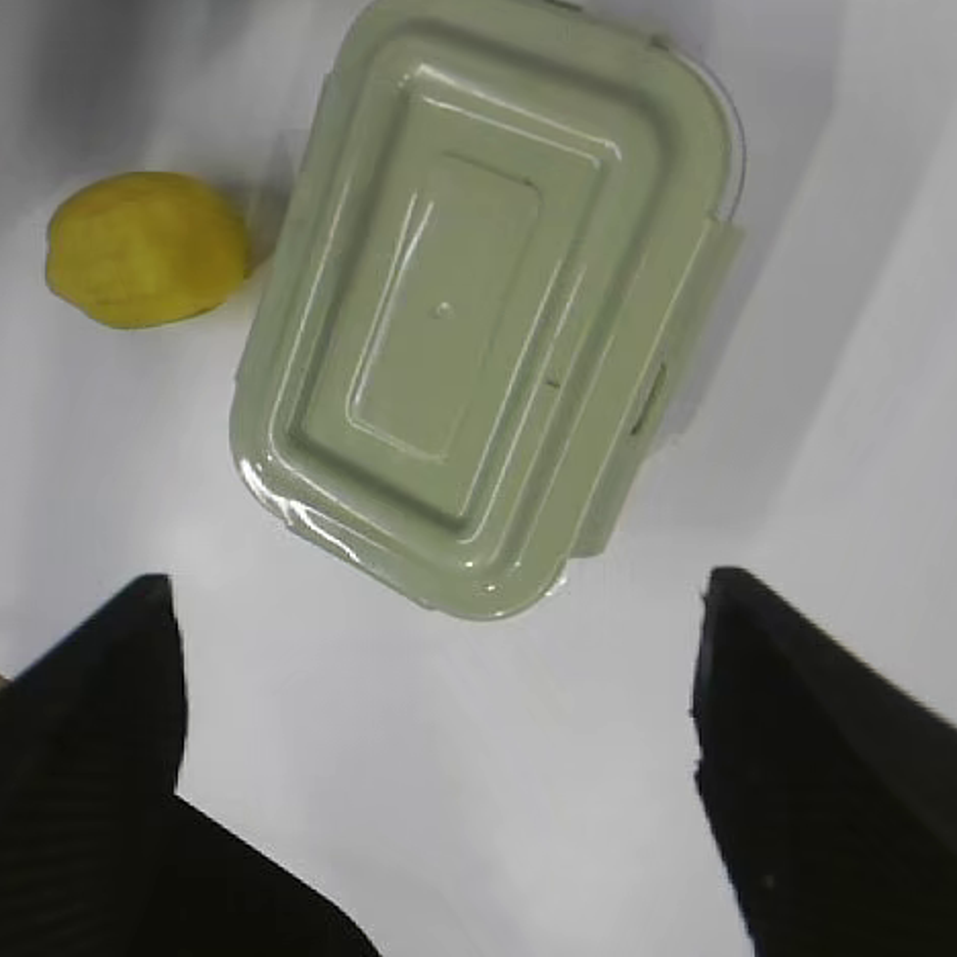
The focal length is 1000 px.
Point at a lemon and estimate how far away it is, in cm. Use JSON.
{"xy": [146, 246], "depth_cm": 29.9}
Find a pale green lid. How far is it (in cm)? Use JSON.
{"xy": [506, 250], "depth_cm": 23.2}
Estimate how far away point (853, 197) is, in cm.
25.9
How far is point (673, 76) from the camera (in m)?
0.216
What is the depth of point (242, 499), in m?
0.352
